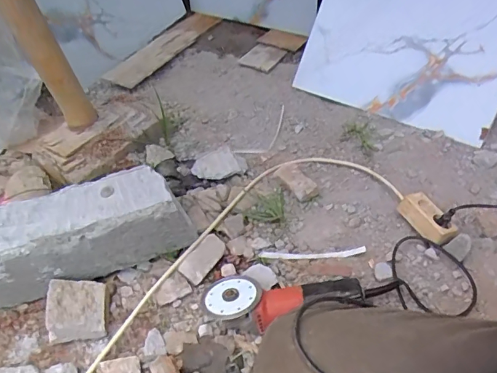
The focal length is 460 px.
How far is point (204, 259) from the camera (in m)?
0.896
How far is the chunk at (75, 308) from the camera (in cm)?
84.9
